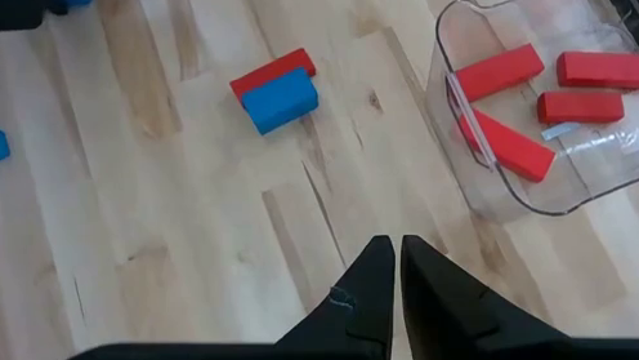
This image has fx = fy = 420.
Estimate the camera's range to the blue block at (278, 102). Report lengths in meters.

It's 0.358 meters away.

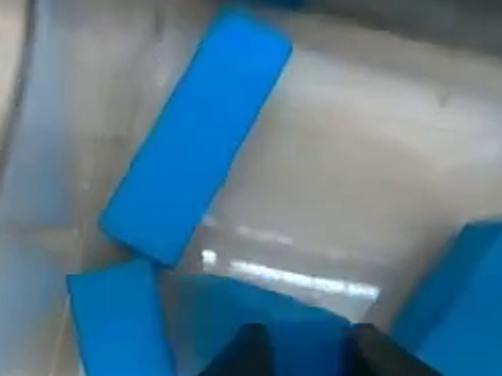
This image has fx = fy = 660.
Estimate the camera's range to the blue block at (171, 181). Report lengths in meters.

It's 0.190 meters away.

